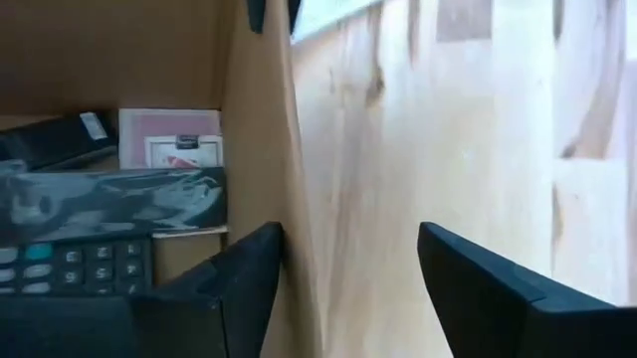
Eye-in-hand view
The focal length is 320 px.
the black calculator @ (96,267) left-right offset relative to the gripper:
17 cm left
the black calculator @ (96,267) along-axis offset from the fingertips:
9 cm
